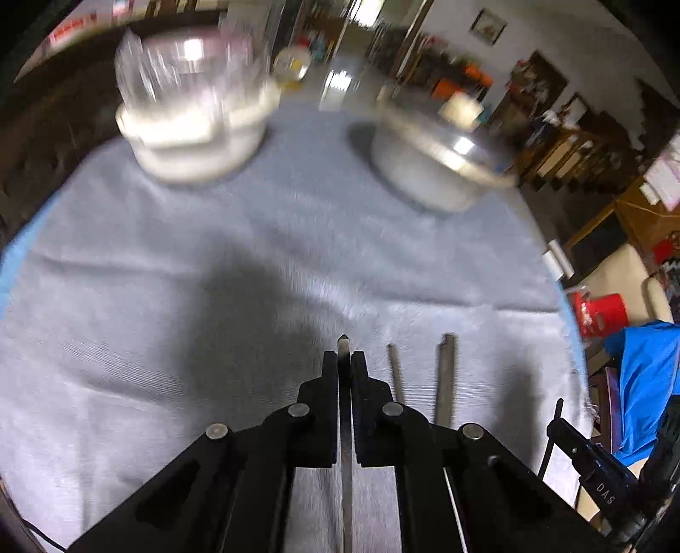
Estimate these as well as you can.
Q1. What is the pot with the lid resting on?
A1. the cloth-covered table

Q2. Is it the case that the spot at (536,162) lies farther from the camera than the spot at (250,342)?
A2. yes

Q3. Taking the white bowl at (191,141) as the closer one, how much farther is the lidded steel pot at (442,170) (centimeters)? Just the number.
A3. 9.2

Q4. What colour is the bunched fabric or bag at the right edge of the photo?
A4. bright blue

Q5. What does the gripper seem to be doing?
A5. It seems to be reaching over a table with thin sticks just beyond its jaws, perhaps to handle them.

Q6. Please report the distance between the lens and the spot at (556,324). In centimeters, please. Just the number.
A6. 32.1

